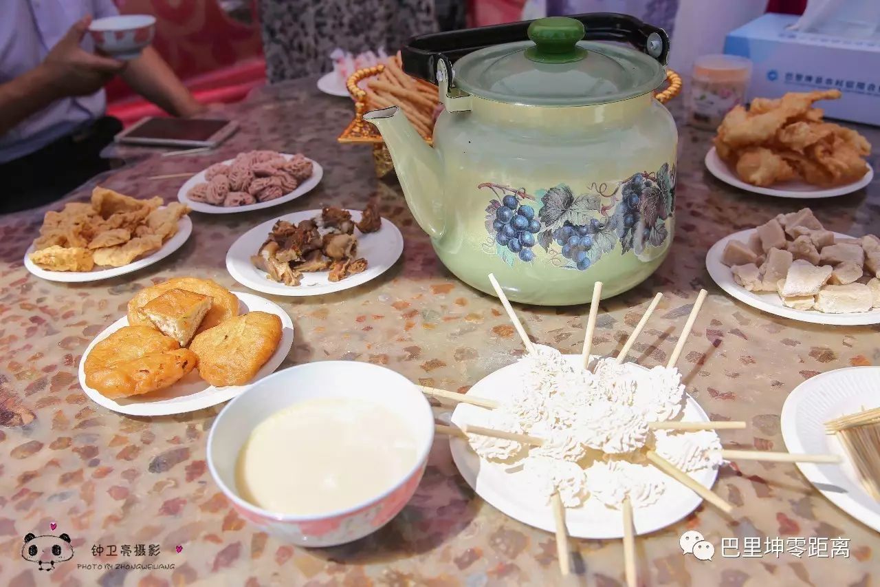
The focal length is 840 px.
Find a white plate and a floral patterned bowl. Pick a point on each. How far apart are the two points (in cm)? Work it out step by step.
White plate: at (581, 515), depth ≈ 50.6 cm
Floral patterned bowl: at (310, 389), depth ≈ 56.0 cm
Offset across the image ≈ 18.6 cm
Depth offset = 56.0 − 50.6 = 5.4 cm
Straight-line distance = √(offset across the image² + depth offset²) = √(18.6² + 5.4²) = 19.4 cm
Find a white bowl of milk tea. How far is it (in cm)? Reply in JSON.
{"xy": [322, 451], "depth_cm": 51.9}
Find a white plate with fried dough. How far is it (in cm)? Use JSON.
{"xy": [192, 382], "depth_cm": 64.1}
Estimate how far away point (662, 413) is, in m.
0.554
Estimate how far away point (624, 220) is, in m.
0.649
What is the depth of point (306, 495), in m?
0.492
